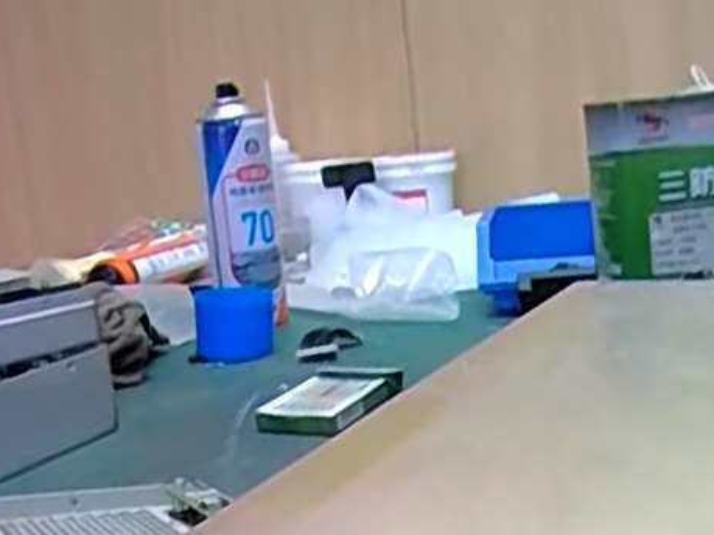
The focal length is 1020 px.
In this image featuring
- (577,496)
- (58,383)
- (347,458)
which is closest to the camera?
(577,496)

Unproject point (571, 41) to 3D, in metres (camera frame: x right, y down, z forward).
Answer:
(0.295, -0.311, 1.404)

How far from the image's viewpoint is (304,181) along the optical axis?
1440mm

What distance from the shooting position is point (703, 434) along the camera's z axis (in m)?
0.304

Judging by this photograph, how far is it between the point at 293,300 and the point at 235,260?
5.72 inches

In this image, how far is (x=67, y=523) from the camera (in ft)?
1.564

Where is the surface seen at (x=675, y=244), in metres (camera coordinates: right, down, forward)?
(0.208, -0.015, 0.670)

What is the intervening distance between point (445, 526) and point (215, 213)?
67.0cm

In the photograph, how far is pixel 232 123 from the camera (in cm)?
88.4

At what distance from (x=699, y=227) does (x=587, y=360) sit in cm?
32.2

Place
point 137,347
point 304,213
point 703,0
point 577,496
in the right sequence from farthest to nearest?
1. point 304,213
2. point 703,0
3. point 137,347
4. point 577,496

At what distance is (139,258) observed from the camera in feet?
3.877

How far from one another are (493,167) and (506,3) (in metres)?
0.249

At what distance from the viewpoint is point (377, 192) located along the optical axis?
1389mm

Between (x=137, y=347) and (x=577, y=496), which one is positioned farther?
(x=137, y=347)

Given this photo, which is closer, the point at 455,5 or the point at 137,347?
the point at 137,347

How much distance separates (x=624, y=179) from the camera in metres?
0.662

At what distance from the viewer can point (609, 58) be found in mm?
1382

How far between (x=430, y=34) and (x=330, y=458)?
123.4 cm

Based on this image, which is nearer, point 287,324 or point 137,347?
point 137,347

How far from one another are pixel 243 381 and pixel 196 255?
1.757ft

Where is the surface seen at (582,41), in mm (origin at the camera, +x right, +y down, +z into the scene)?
(308, -310, 1399)

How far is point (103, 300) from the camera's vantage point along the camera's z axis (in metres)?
0.791
